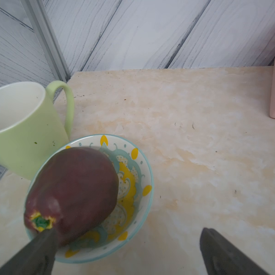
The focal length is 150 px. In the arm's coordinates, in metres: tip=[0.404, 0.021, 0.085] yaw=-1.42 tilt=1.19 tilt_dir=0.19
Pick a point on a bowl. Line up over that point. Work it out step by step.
Bowl: at (138, 166)
Going straight down, the gripper lands at: (125, 239)
Gap right in the picture ~ 0.016 m
Gap up in the picture ~ 0.058 m
Picture right, in the arm's axes = (cos(yaw), sin(yaw)) = (cos(-1.42), sin(-1.42)) = (0.150, -0.989)
Picture up, in the arm's axes = (-sin(yaw), cos(yaw)) = (0.989, 0.150)
Move = gap right * picture right + gap up * picture up = 0.016 * (0.150, -0.989) + 0.058 * (0.989, 0.150) = (0.060, -0.007) m
Goal = tip + move = (0.404, 0.021) + (0.060, -0.007) = (0.464, 0.014) m
Distance to move = sqrt(0.060**2 + (-0.007)**2) = 0.060 m
Lined up before moving (within 0.02 m)? 0.060 >= 0.02, so no
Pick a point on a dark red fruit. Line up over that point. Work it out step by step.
Dark red fruit: at (74, 190)
Going straight down, the gripper lands at: (125, 239)
Gap right in the picture ~ -0.033 m
Gap up in the picture ~ 0.023 m
Picture right, in the arm's axes = (cos(yaw), sin(yaw)) = (cos(-1.42), sin(-1.42)) = (0.150, -0.989)
Picture up, in the arm's axes = (-sin(yaw), cos(yaw)) = (0.989, 0.150)
Move = gap right * picture right + gap up * picture up = -0.033 * (0.150, -0.989) + 0.023 * (0.989, 0.150) = (0.018, 0.036) m
Goal = tip + move = (0.404, 0.021) + (0.018, 0.036) = (0.422, 0.057) m
Distance to move = sqrt(0.018**2 + 0.036**2) = 0.040 m
Lined up before moving (within 0.02 m)? 0.040 >= 0.02, so no
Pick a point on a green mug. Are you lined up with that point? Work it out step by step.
Green mug: at (13, 133)
Going straight down, the gripper lands at: (125, 239)
Gap right in the picture ~ -0.086 m
Gap up in the picture ~ 0.063 m
Picture right, in the arm's axes = (cos(yaw), sin(yaw)) = (cos(-1.42), sin(-1.42)) = (0.150, -0.989)
Picture up, in the arm's axes = (-sin(yaw), cos(yaw)) = (0.989, 0.150)
Move = gap right * picture right + gap up * picture up = -0.086 * (0.150, -0.989) + 0.063 * (0.989, 0.150) = (0.049, 0.095) m
Goal = tip + move = (0.404, 0.021) + (0.049, 0.095) = (0.453, 0.116) m
Distance to move = sqrt(0.049**2 + 0.095**2) = 0.107 m
Lined up (within 0.02 m)? 0.107 >= 0.02, so no
